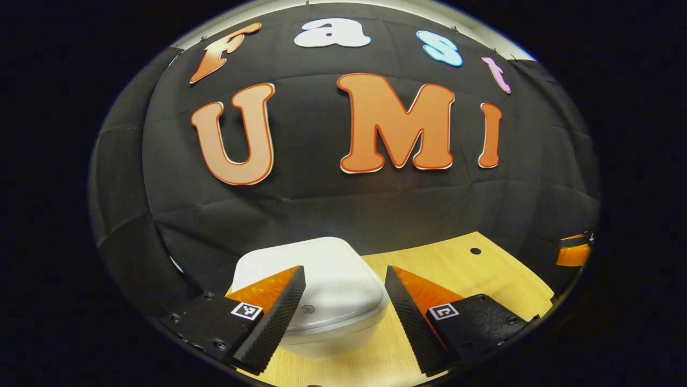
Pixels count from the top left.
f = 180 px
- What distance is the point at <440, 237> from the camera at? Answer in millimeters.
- The point at <440, 237> sits about 659 millimeters away.
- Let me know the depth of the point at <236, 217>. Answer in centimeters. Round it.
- About 51 centimeters from the camera.
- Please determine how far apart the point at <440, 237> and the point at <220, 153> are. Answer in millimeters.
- My estimate is 906 millimeters.
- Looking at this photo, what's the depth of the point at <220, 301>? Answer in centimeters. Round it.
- 6 centimeters.
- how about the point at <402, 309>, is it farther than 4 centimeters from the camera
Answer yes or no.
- Yes.
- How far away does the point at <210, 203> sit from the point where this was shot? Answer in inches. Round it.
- The camera is 18 inches from the point at <210, 203>.
